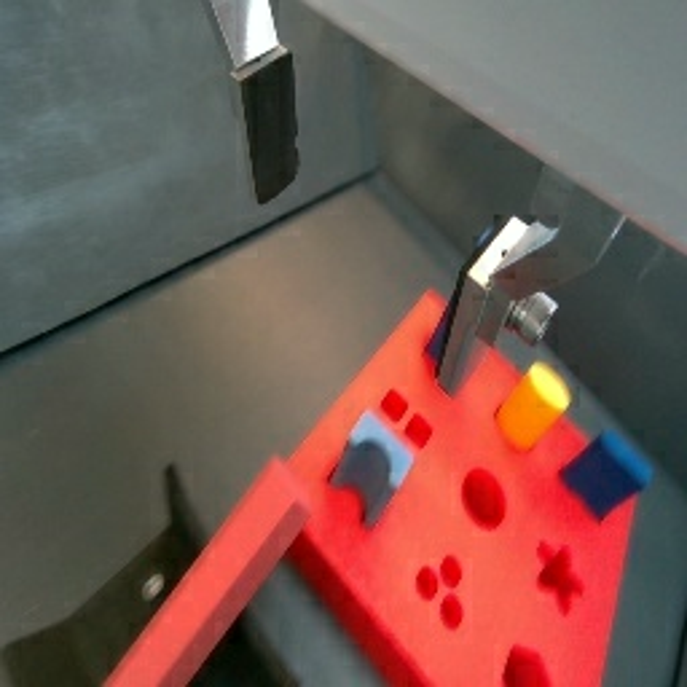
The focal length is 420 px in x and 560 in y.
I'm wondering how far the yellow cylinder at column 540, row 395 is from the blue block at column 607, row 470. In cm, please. ~6.6 cm
